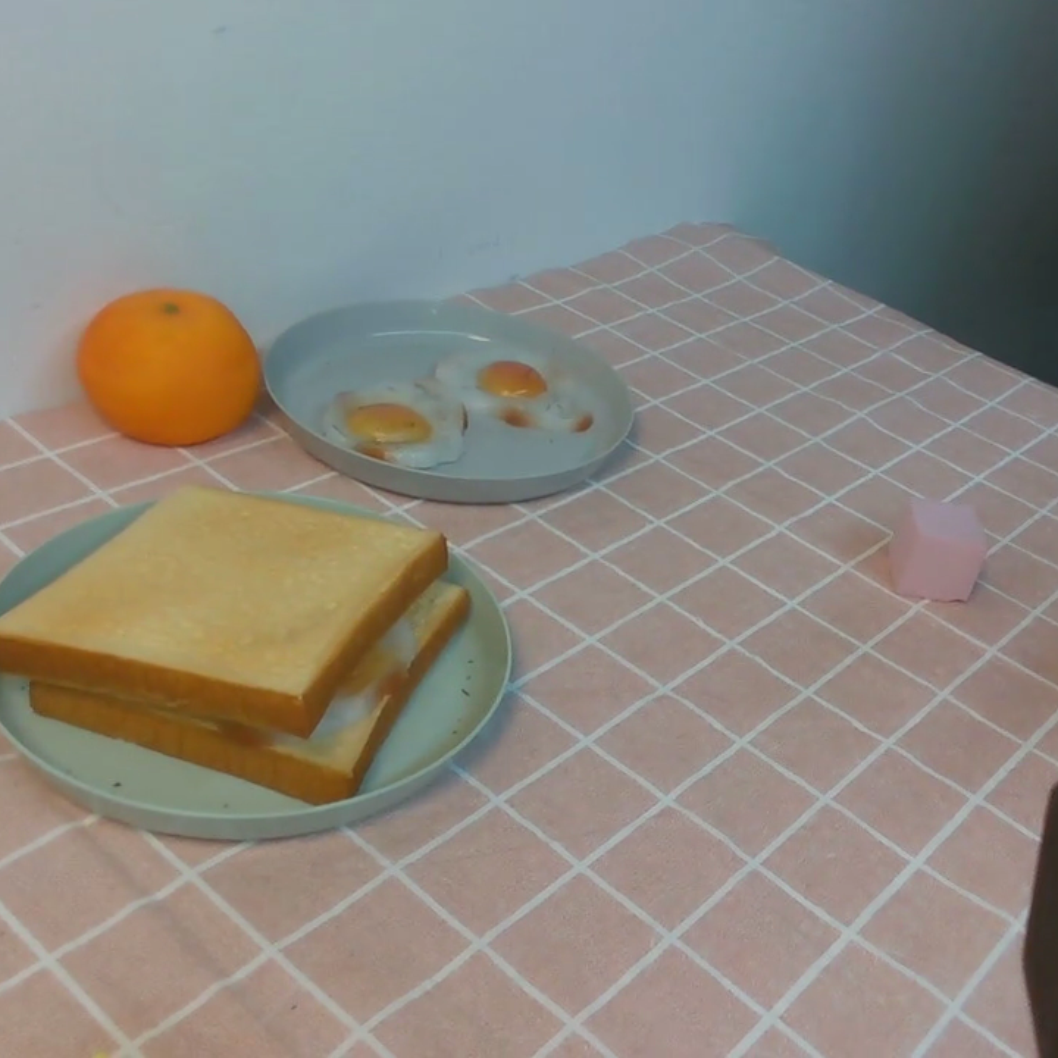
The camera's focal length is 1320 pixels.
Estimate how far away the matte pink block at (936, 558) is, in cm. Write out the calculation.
True size: about 5.2 cm
Endpoints: (931, 600), (944, 503)
Size in the image = sqrt((944 - 931)^2 + (600 - 503)^2) = 98 px
Distance = focal length * true size / size in the image = 1320 * 5.2 / 98 = 70.0 cm
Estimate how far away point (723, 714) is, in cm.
56.0
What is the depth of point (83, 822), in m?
0.434
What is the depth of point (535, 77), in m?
0.767
